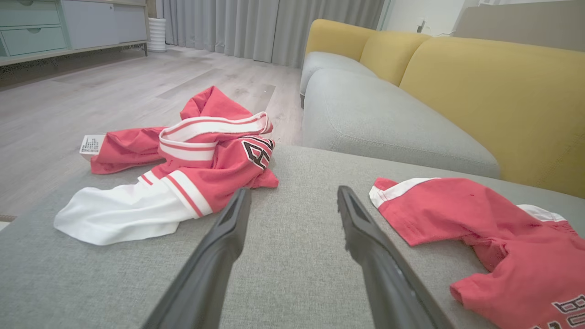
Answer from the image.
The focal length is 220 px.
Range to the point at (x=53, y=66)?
Close to 67.1 inches.

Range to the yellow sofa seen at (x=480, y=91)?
Close to 33.0 inches.

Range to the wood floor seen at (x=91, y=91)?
Close to 55.5 inches.

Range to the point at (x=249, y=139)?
Close to 10.3 inches.

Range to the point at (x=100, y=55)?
Close to 87.2 inches.

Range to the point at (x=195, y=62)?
Close to 102.0 inches.

